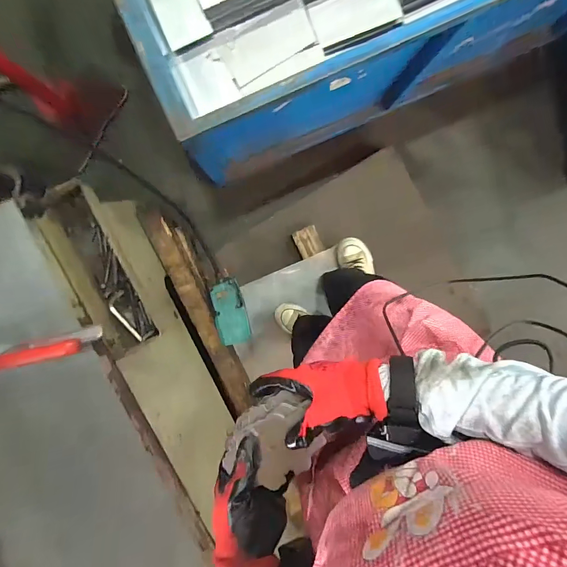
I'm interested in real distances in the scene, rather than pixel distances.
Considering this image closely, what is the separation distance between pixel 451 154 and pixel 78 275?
1.377 metres

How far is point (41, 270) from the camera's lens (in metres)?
0.394

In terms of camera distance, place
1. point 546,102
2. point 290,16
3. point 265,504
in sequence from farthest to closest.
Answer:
point 546,102, point 290,16, point 265,504

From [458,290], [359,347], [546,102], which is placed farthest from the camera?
[546,102]

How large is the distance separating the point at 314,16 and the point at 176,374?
3.504 feet

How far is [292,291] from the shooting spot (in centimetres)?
120.7

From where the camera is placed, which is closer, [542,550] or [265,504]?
[542,550]

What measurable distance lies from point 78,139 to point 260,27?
75.0 centimetres

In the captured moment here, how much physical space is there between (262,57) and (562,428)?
3.596 feet

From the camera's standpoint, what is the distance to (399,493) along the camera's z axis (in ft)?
0.906

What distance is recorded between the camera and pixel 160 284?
1.044 metres

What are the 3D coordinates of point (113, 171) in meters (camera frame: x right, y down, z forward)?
(-0.624, -0.410, 1.288)

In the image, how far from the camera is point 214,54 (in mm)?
994

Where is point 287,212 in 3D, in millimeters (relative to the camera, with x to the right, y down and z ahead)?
(16, -309, 1523)

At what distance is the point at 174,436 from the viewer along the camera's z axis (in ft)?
2.299

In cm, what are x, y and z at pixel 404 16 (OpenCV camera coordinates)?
(35.9, -78.9, 103.9)

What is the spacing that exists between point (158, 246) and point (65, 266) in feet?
1.837

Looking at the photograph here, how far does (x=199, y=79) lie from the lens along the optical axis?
39.51 inches

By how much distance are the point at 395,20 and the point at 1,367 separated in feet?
4.145

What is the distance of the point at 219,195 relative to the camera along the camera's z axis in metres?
1.462

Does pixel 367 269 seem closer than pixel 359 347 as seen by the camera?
No

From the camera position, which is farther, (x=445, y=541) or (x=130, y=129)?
(x=130, y=129)

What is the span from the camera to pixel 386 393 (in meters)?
0.323
